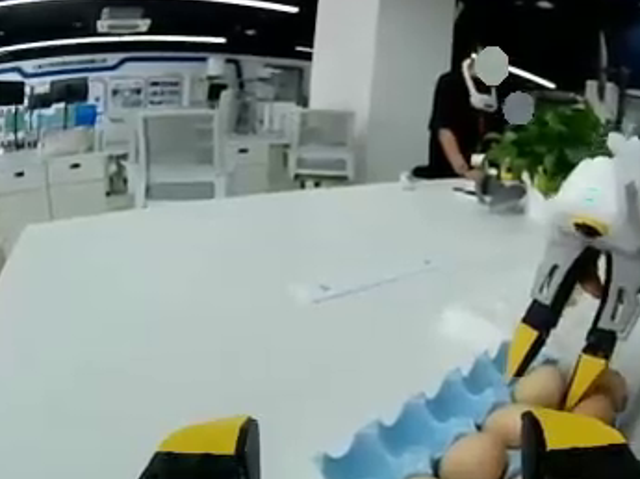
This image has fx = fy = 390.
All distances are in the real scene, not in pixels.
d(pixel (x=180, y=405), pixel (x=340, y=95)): 3642 mm
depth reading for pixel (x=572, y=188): 226 mm
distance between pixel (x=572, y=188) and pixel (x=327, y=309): 332 mm
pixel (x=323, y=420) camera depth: 302 mm
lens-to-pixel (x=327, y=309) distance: 489 mm
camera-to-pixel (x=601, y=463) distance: 60 mm
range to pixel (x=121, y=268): 577 mm
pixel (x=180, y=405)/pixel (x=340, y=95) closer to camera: Pixel (x=180, y=405)
